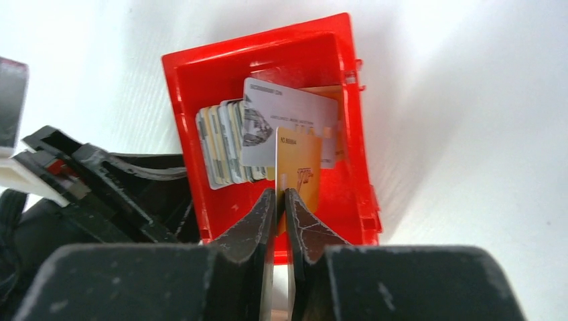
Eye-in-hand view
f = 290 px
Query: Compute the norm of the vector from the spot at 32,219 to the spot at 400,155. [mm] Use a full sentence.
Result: In the real scene, the spot at 32,219 and the spot at 400,155 are separated by 249 mm, point to point.
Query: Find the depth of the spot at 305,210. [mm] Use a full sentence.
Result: In this image, the depth of the spot at 305,210 is roughly 108 mm.
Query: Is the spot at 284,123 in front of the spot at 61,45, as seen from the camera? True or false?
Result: True
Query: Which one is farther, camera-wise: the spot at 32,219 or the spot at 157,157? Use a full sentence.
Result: As for the spot at 32,219 and the spot at 157,157, the farther away is the spot at 157,157.
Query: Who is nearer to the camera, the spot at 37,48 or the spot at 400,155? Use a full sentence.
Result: Of the spot at 37,48 and the spot at 400,155, the lower depth value goes to the spot at 400,155.
